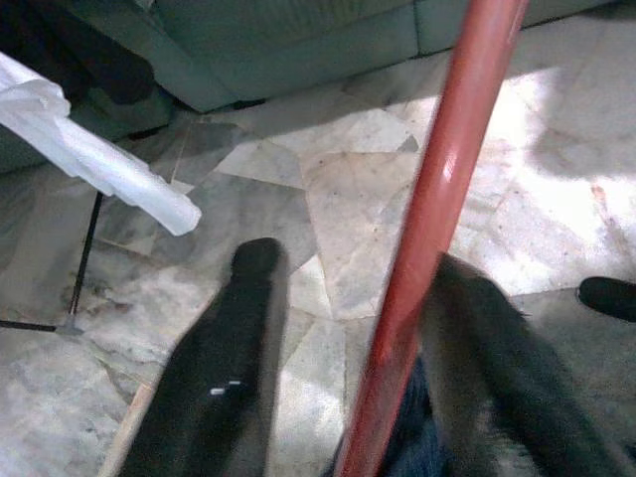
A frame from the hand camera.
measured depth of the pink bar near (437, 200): 8.3 cm.
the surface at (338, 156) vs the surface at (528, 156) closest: The surface at (528, 156).
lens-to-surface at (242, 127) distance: 120.1 cm.
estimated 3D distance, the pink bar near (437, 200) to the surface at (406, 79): 108.9 cm.
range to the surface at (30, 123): 68.8 cm.
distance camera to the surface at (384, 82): 108.8 cm.
